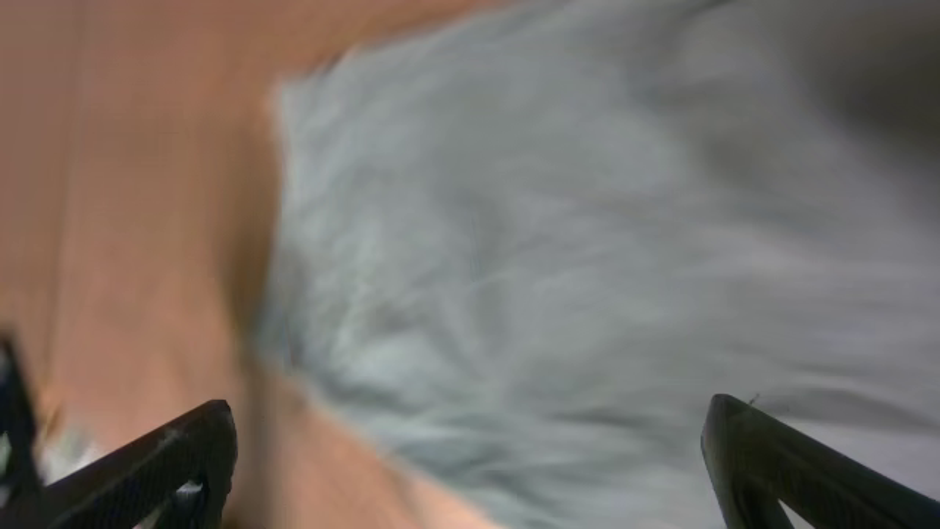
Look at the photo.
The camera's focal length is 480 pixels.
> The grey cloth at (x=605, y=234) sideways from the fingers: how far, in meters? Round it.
0.07 m to the right
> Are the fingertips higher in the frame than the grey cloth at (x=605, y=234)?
no
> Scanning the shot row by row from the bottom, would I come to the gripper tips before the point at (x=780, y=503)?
no
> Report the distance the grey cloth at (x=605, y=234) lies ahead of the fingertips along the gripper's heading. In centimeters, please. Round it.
about 15 cm
